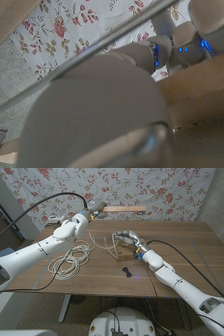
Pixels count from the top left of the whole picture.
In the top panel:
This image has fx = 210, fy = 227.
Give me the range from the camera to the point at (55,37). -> 79.1 cm, roughly.
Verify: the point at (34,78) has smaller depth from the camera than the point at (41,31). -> no
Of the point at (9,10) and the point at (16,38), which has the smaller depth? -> It's the point at (9,10).
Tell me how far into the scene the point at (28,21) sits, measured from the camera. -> Roughly 85.2 cm.
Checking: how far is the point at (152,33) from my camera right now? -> About 53.0 cm from the camera.
